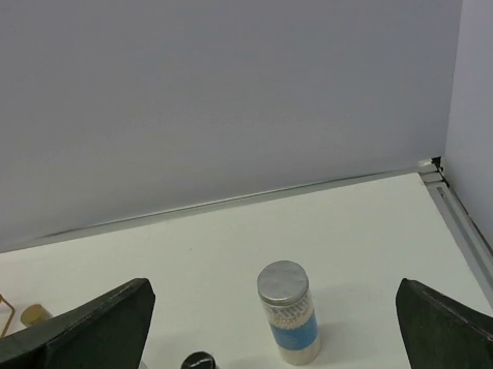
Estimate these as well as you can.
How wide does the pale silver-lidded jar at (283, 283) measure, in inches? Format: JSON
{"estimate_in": 2.1}
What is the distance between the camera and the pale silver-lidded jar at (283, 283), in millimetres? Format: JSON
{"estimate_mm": 450}
